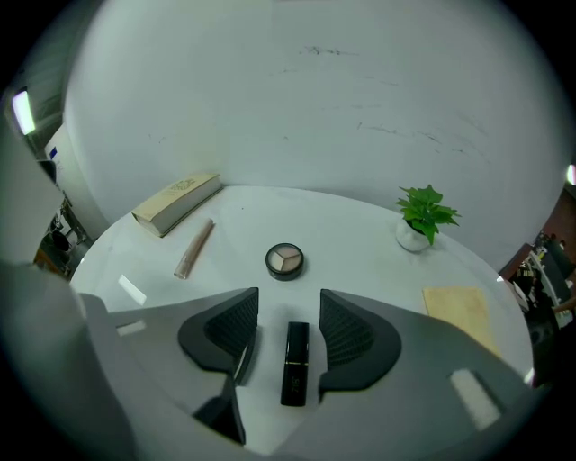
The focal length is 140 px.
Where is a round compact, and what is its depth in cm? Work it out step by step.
Pixel: (284, 258)
Edge pixels: (265, 262), (303, 262)
Span in the image = 303 - 265 = 38 px
Physical span ≈ 4.8 cm
Distance from the camera = focal length * physical span / span in the image = 140 * 4.8 / 38 = 17.7 cm
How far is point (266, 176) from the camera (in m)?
0.352
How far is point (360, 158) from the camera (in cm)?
27.3
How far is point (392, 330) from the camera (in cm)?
4.1
